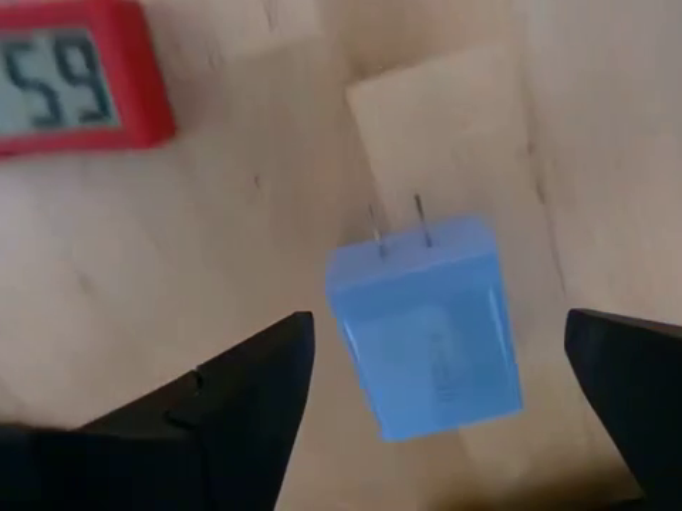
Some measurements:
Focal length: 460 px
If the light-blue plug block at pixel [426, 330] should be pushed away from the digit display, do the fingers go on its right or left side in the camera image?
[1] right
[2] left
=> 2
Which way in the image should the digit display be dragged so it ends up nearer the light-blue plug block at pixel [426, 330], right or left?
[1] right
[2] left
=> 1
